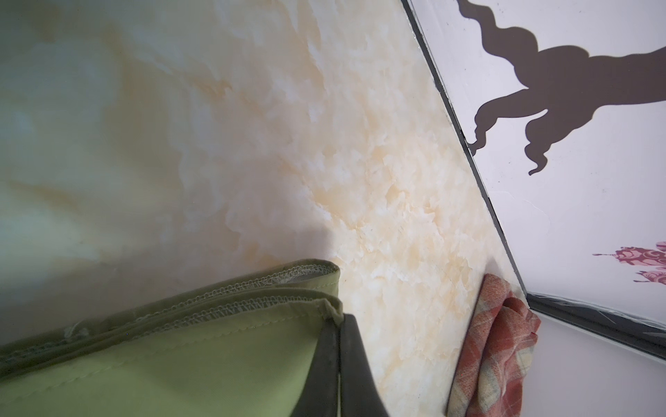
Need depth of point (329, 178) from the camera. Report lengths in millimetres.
162 mm

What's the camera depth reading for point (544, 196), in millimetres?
352 mm

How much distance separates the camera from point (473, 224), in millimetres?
325 mm

